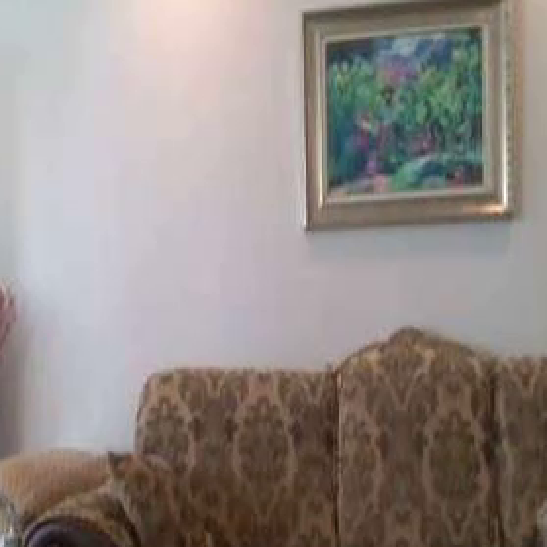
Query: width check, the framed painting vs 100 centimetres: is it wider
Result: No.
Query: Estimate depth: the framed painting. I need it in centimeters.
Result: Seen from the camera, the framed painting lies at a depth of 244 centimetres.
